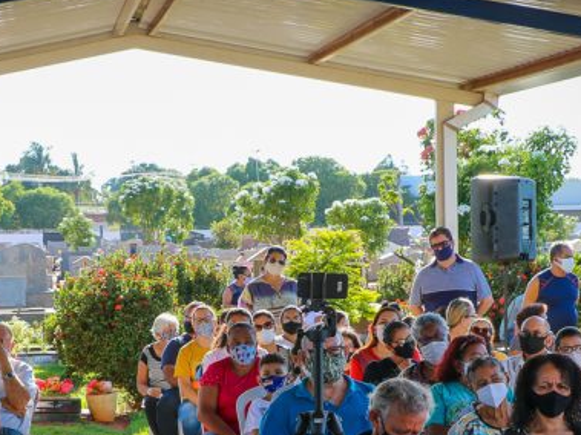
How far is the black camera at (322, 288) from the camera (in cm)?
490.6
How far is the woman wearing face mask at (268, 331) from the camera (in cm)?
976.6
